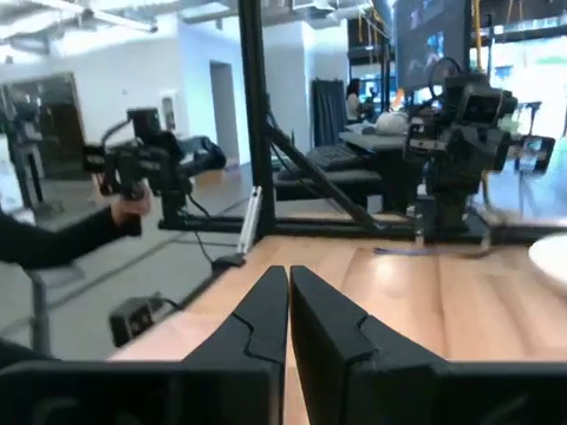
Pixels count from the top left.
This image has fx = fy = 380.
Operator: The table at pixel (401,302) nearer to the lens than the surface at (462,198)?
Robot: Yes.
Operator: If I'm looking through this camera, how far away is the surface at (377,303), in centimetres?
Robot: 51.5
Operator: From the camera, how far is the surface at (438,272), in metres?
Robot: 0.606
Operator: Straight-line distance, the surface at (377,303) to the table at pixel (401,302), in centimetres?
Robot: 3.1
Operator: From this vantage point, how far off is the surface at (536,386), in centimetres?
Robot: 3.8
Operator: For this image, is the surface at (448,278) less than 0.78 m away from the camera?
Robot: Yes.
